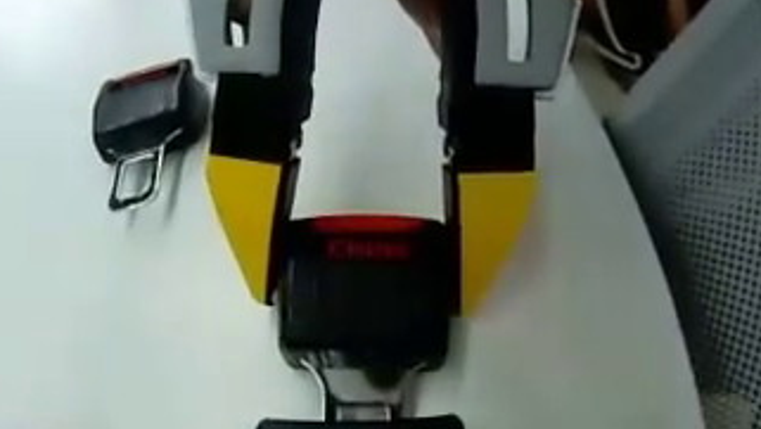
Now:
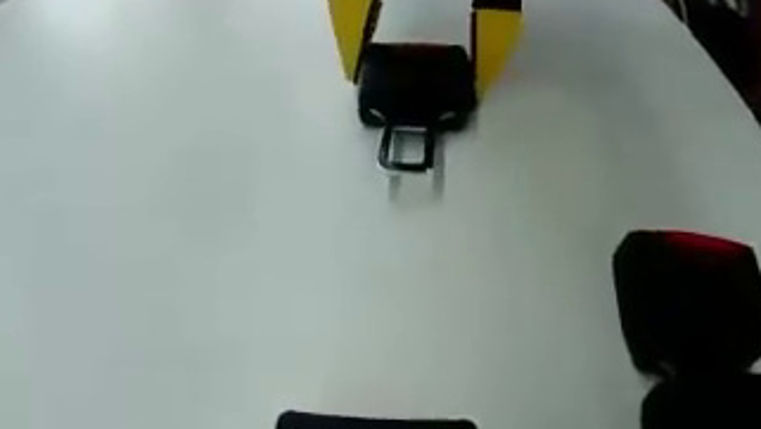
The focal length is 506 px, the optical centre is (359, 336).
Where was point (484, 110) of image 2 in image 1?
hidden
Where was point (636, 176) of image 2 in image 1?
[374, 166]
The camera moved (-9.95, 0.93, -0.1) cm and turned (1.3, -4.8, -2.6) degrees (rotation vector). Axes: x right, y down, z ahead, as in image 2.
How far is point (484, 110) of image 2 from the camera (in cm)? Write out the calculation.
Same point in image 1: hidden, so can't triangulate
Depth by eye ~ 22.2 cm
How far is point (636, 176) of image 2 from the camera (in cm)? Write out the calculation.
Same point in image 1: (374, 166)
Lens distortion: too large to triangulate
Depth by eye ~ 19.6 cm
